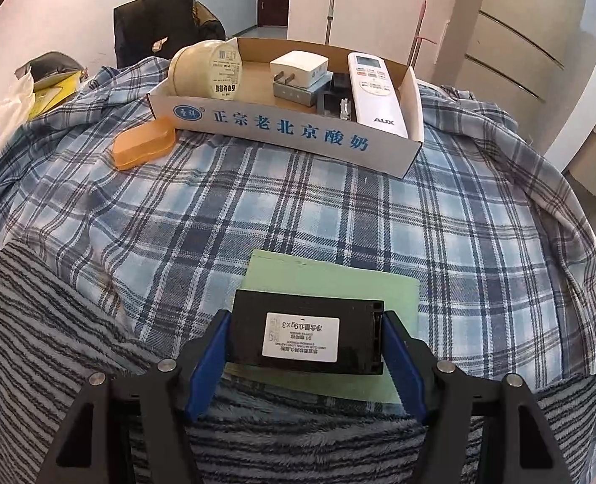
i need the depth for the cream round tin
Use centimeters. 17.1 centimeters
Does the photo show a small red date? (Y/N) N
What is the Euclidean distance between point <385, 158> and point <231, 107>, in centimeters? 12.3 centimeters
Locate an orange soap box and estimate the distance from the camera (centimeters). <145, 143>, 17.8 centimeters
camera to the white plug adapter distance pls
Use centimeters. 20.6 centimeters
